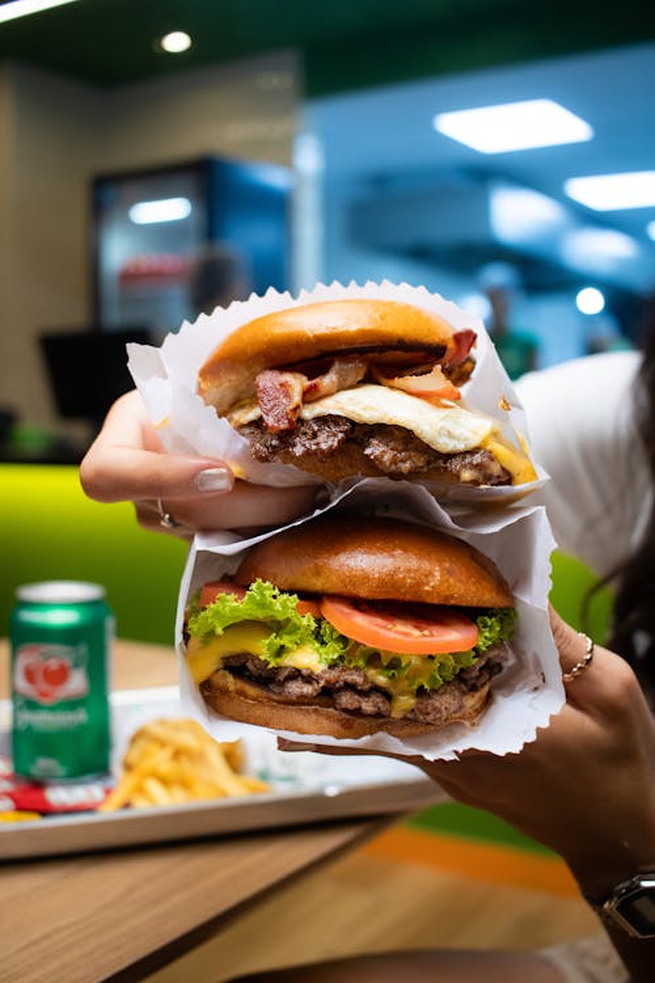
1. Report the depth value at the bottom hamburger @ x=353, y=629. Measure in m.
roughly 0.525 m
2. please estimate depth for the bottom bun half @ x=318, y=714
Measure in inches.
roughly 20.9 in
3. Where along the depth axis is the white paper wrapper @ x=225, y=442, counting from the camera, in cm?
roughly 54.5 cm
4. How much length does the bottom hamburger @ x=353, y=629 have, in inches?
roughly 4.3 in
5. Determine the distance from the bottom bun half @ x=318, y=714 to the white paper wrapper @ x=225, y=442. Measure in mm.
roughly 97 mm
